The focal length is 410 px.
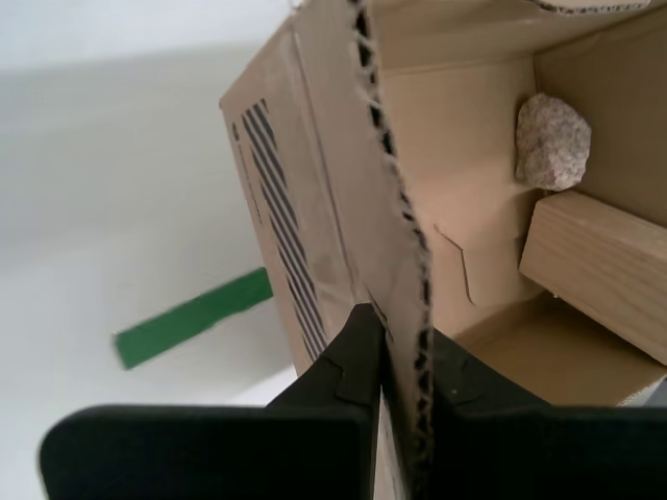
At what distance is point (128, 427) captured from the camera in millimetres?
34

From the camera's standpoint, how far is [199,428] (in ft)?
0.111

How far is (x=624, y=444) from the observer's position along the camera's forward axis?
0.113 feet

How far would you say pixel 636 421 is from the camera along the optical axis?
0.034m
